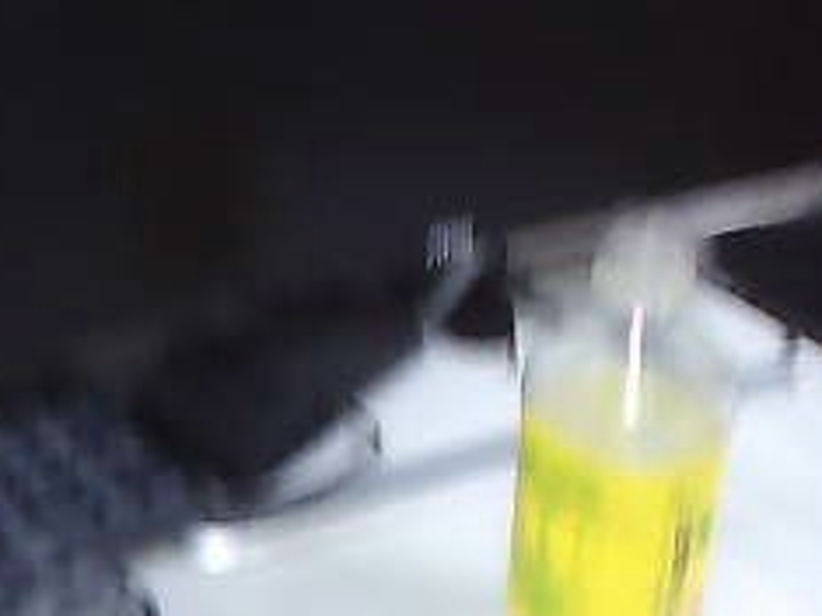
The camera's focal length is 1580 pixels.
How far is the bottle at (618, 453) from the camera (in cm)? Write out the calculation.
Real size ≈ 6.3 cm
Edge pixels: (521, 448), (720, 460)
Size in the image = √((720 − 521)² + (460 − 448)²) = 199 px
Distance = focal length × real size ÷ size in the image = 1580 × 6.3 ÷ 199 = 50.0 cm
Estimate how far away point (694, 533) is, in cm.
50.5
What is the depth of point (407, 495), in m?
0.65
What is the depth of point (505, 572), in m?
0.61
